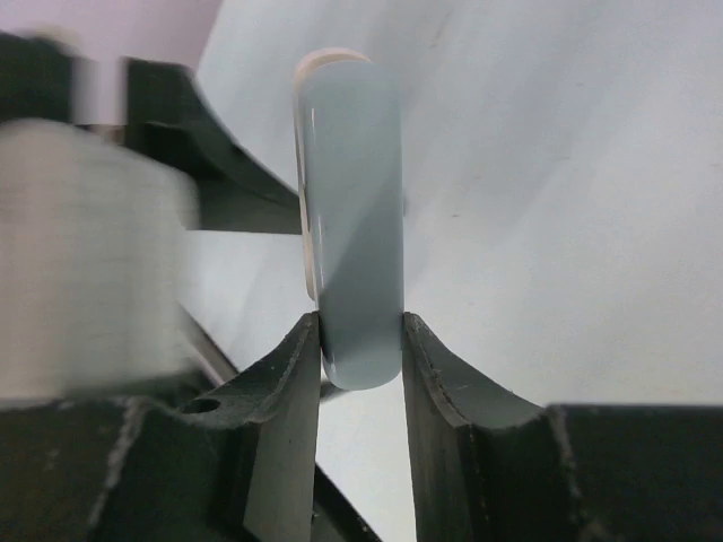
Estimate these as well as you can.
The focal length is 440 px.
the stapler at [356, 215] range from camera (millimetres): 125
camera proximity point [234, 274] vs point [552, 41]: point [552, 41]
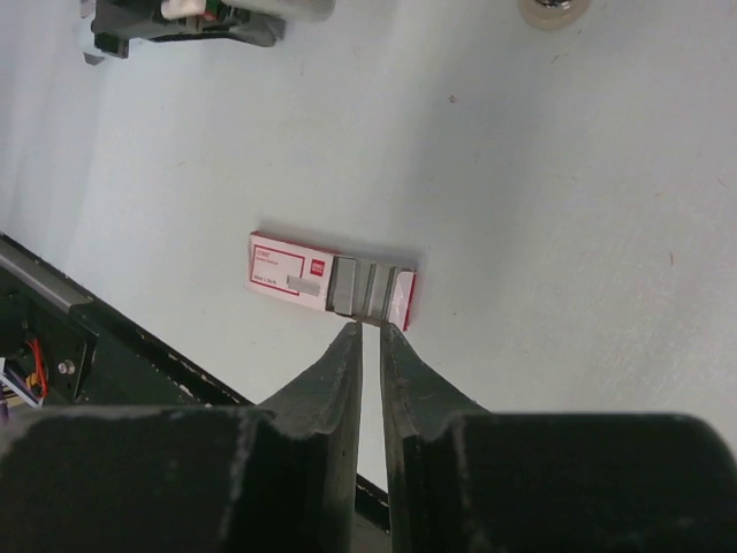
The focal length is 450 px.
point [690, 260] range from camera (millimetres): 216
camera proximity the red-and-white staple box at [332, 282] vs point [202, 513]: point [202, 513]
